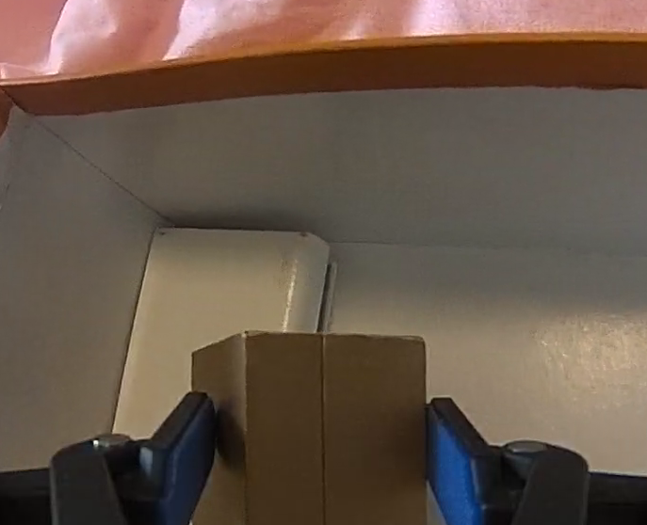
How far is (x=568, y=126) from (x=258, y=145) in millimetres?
78

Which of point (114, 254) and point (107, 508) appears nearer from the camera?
point (107, 508)

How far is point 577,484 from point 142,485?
58mm

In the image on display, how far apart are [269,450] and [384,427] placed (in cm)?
2.1

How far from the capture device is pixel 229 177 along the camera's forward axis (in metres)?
0.202

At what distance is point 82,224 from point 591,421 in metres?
0.168

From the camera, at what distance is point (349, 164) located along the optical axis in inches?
7.20

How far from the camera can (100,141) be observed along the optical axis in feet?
0.624

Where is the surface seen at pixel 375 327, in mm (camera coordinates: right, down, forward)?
(17, 22, 238)

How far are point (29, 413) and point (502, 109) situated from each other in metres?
0.153

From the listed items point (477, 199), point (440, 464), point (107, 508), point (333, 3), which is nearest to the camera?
point (107, 508)

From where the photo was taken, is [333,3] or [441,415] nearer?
[441,415]

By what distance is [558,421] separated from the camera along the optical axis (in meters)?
0.209

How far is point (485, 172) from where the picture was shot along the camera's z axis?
17.5 centimetres

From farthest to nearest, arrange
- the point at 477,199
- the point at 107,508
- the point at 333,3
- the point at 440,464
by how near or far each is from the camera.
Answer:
1. the point at 333,3
2. the point at 477,199
3. the point at 440,464
4. the point at 107,508

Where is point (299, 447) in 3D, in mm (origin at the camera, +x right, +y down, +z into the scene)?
(-4, 33, 122)

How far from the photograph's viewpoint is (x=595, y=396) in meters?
0.207

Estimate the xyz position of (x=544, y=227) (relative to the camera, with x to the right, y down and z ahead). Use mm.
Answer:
(65, -10, 202)

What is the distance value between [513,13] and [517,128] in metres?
0.091

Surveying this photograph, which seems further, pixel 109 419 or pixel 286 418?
pixel 109 419

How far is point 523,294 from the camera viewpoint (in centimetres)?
22.4

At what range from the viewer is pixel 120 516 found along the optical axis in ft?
0.245

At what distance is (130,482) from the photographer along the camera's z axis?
0.094 m
